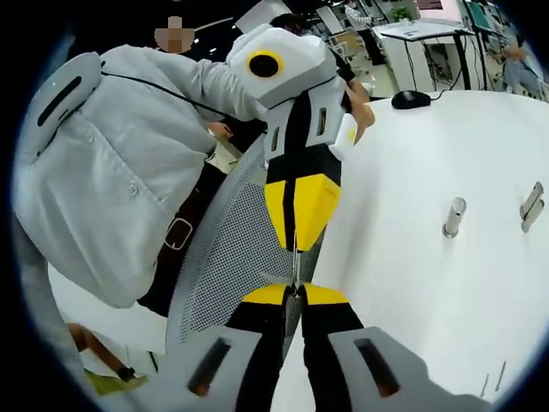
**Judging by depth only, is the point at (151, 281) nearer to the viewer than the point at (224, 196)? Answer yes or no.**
Yes.

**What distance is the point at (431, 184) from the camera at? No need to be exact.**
Around 21 cm.

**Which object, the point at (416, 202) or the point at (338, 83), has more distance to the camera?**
The point at (416, 202).

